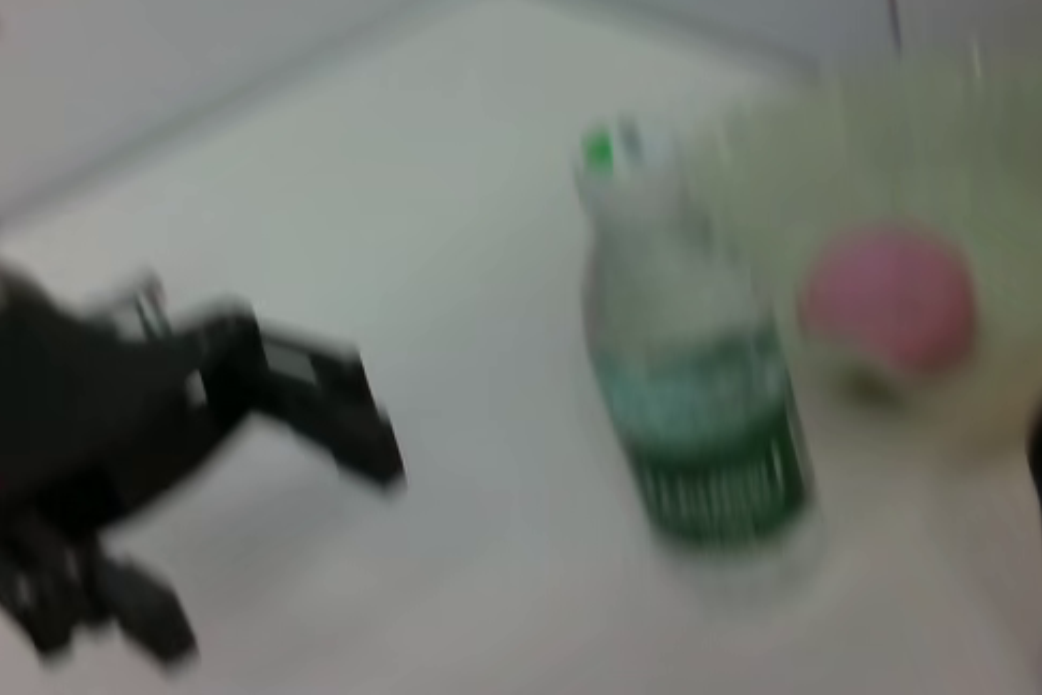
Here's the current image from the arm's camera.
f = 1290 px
[request] How wide must the gripper open to fit around the peach near 884,292? A rough figure will do.
[reply] 63 millimetres
[request] If I drew a straight line from the peach near 884,292 to the green bowl near 989,159, how long would it be? A rough figure will do.
[reply] 129 millimetres
[request] Which has the larger depth value, the peach near 884,292 or the green bowl near 989,159?
[reply] The green bowl
